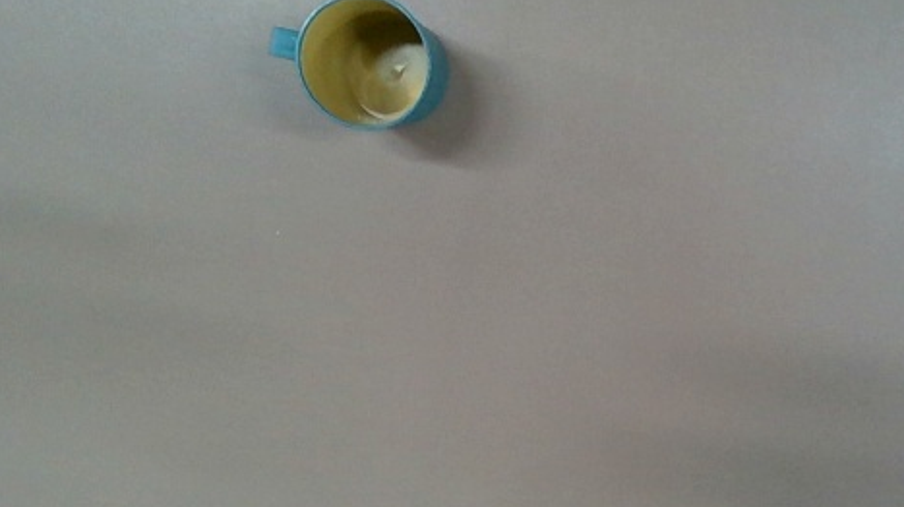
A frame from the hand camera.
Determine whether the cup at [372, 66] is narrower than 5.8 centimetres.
no
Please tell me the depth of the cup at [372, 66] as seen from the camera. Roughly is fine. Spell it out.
fifty-four centimetres
